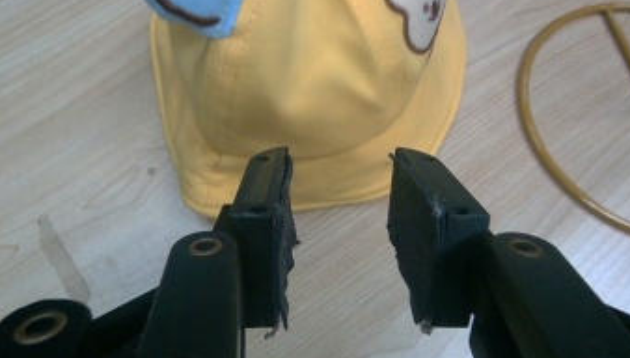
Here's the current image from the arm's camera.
[INFO] nearest to cam (the surface at (198,252)|the hat @ (310,66)): The surface at (198,252)
[INFO] depth at the surface at (336,165): 8 inches
[INFO] depth to the surface at (504,129): 9 inches
